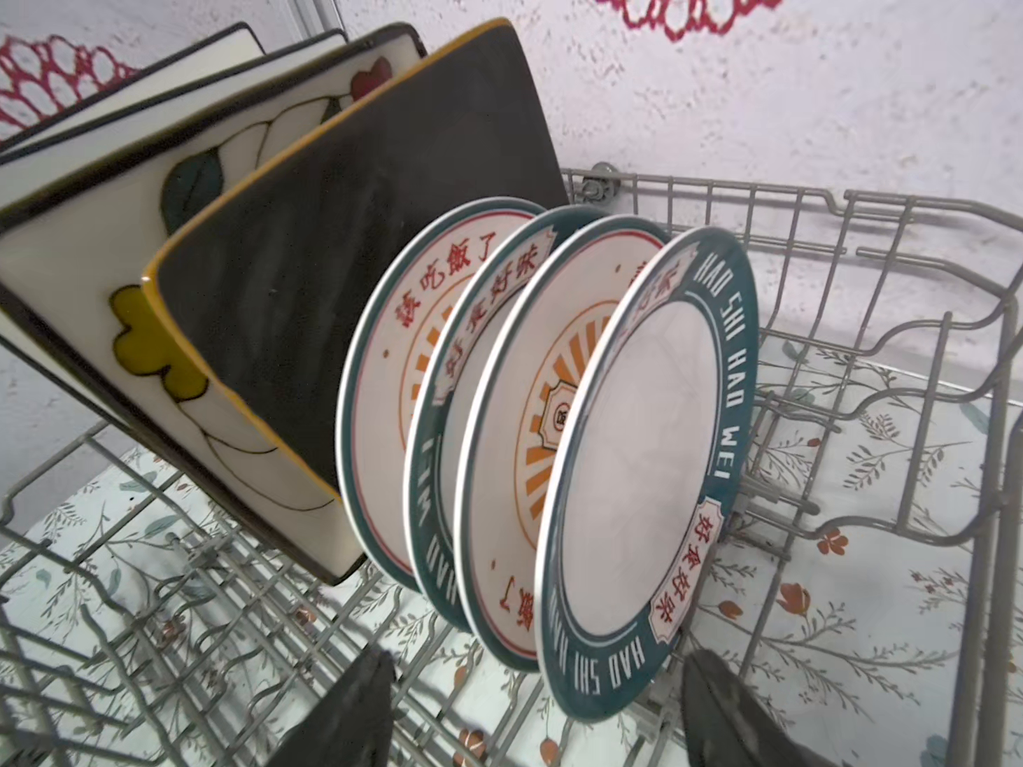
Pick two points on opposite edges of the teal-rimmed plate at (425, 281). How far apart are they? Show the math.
Actual size ≈ 13.1 cm
Opposite edges: (359, 540), (471, 202)
Size in the image = √((471 − 359)² + (540 − 202)²) = 356 px
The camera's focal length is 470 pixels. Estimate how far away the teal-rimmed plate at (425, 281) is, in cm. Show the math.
Distance = focal length × actual size / size in the image = 470 × 13.1 / 356 = 17.3 cm
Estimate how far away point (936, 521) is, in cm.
25.4
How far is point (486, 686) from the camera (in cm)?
24.1
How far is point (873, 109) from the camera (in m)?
0.28
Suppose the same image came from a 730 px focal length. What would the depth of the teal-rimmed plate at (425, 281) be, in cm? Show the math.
Distance = focal length × actual size / size in the image = 730 × 13.1 / 356 = 26.9 cm
